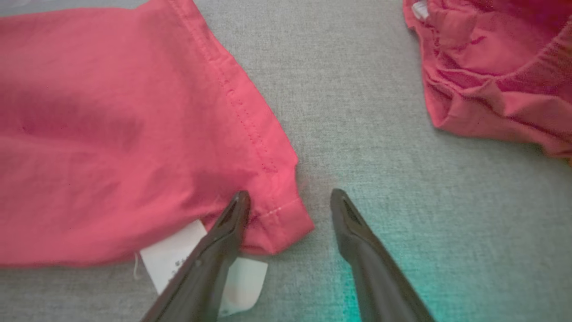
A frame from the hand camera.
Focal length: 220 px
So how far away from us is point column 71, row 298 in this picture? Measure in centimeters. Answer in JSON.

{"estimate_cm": 9}

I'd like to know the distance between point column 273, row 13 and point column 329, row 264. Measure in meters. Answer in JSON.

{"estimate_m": 0.19}

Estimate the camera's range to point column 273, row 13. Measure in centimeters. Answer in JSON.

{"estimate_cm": 17}

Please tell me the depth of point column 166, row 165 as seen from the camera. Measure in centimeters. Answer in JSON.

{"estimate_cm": 9}

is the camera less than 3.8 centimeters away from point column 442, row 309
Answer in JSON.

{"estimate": false}

